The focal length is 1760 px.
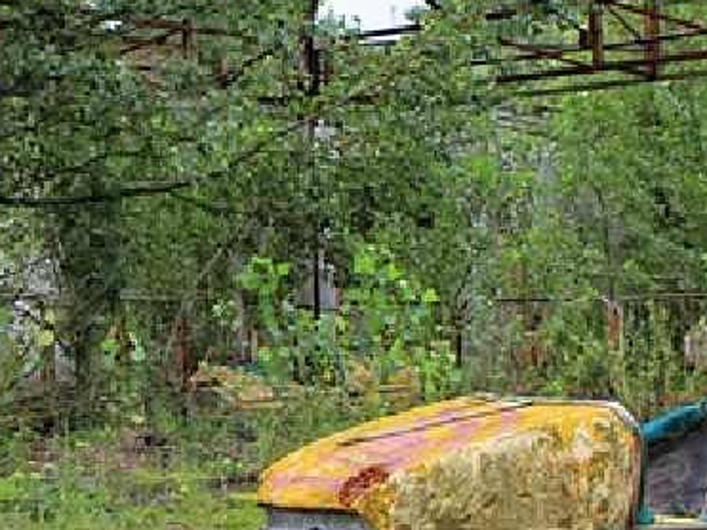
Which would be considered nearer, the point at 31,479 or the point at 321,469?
the point at 321,469

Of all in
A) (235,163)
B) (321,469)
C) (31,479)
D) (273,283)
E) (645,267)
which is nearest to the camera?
(321,469)

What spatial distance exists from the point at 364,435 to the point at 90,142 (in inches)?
217

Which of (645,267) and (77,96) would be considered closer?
(77,96)

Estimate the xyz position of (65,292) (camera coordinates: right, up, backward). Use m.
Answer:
(-1.67, -0.16, -10.15)

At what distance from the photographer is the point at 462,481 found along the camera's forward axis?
11.8 feet

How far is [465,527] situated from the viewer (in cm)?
358

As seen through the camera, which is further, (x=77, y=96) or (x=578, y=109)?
(x=578, y=109)

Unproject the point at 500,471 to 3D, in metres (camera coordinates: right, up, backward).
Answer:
(0.29, -0.42, -3.62)

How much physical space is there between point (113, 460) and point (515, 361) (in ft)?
9.07

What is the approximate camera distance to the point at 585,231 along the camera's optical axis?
1338 cm

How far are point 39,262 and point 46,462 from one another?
8.62ft

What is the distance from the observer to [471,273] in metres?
11.3

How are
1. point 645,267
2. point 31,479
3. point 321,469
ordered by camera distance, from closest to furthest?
1. point 321,469
2. point 31,479
3. point 645,267

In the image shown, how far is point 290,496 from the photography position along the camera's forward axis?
3807mm

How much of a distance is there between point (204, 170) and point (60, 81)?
1.04m

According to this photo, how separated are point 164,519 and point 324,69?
4933 mm

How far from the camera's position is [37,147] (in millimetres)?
9315

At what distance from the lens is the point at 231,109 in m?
9.05

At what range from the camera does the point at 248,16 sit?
9259 mm

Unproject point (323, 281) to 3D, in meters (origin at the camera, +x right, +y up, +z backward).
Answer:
(-0.21, -0.11, -11.96)

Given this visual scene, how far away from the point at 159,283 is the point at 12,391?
4154 millimetres

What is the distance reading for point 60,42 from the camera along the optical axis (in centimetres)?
870
